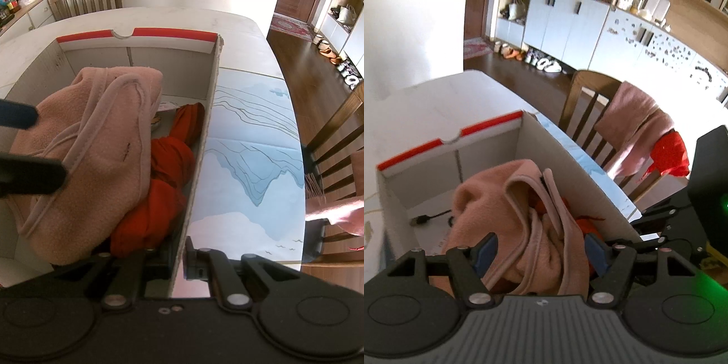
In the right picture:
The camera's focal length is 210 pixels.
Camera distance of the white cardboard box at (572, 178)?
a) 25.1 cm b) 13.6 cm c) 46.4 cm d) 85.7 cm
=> a
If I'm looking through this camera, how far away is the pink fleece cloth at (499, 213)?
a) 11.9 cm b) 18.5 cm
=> b
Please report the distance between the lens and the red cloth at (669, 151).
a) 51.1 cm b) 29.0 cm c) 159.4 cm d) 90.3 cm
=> a
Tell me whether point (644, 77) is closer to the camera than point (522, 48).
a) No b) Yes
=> b
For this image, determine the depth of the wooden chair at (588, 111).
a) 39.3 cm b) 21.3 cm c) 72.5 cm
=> c
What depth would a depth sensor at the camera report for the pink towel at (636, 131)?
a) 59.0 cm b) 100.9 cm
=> a
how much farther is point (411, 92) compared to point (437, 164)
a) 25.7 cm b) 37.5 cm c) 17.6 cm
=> c
